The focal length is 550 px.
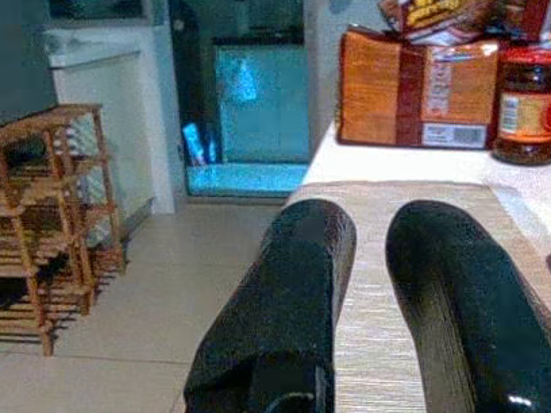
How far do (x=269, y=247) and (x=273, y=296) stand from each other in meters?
0.014

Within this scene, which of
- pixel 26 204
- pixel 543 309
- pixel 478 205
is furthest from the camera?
pixel 26 204

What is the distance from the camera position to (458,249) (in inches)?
3.03

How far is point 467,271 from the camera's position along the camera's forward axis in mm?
71

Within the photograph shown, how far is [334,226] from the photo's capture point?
0.296 feet

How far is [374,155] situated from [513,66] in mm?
164

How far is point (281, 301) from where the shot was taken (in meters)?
0.067

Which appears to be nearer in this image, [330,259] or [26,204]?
[330,259]

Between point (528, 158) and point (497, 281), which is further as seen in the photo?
point (528, 158)

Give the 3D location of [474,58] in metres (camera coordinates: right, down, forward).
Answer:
(0.201, -0.150, 0.525)

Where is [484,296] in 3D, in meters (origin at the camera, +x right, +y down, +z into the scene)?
(0.026, 0.011, 0.067)

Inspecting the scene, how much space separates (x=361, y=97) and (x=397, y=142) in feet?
0.207

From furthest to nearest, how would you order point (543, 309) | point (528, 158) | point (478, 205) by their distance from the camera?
point (528, 158) > point (478, 205) > point (543, 309)

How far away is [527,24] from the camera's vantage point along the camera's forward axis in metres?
0.511

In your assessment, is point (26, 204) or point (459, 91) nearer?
point (459, 91)

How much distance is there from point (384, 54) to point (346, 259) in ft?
1.632

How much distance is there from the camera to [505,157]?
519 mm

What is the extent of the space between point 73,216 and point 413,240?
1.628 metres

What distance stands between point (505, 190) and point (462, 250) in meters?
0.404

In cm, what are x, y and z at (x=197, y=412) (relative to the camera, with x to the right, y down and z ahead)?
(-0.9, 2.3, 6.4)

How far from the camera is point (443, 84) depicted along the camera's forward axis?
543 millimetres

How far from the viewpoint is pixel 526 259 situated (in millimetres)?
324

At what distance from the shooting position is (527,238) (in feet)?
1.160
